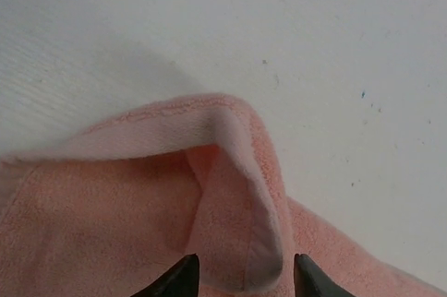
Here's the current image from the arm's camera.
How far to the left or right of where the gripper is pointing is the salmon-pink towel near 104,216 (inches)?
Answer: 2.7 inches to the left
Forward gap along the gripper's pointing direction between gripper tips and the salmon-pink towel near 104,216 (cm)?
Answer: roughly 2.8 centimetres
